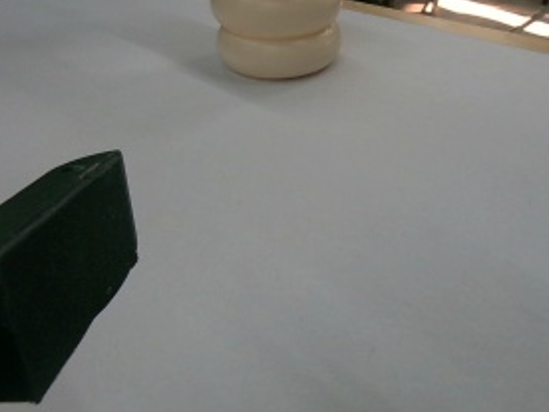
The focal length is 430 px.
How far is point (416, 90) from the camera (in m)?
0.323
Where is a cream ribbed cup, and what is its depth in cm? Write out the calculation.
Pixel: (275, 2)
Endpoints: (211, 6), (339, 6)
Size in the image = 339 − 211 = 128 px
Real size ≈ 9.5 cm
Depth = focal length × real size / size in the image = 430 × 9.5 / 128 = 31.9 cm
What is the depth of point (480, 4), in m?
3.036
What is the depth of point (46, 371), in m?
0.062
